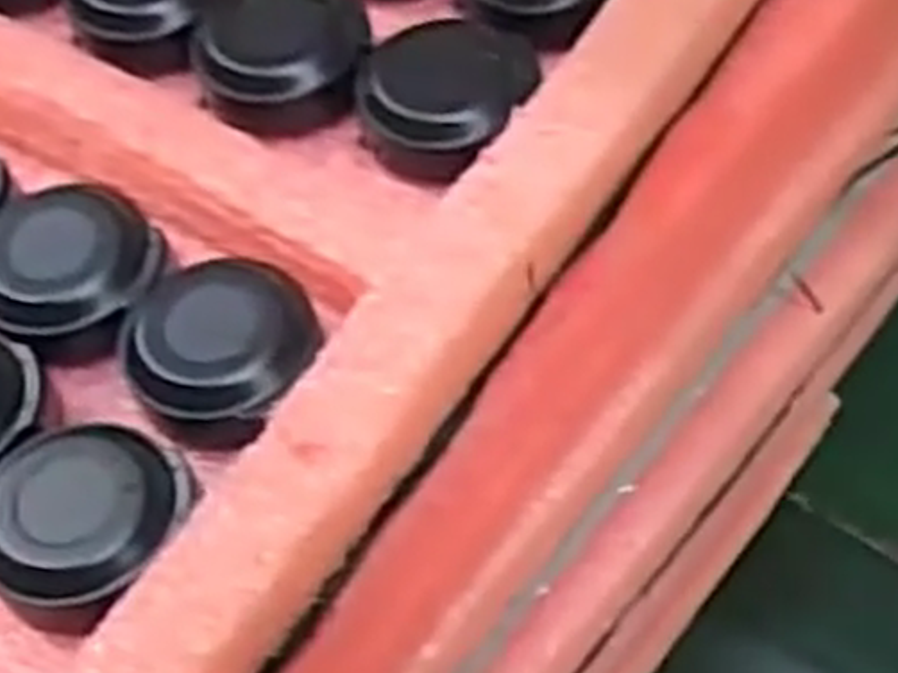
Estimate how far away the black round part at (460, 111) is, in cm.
23.6
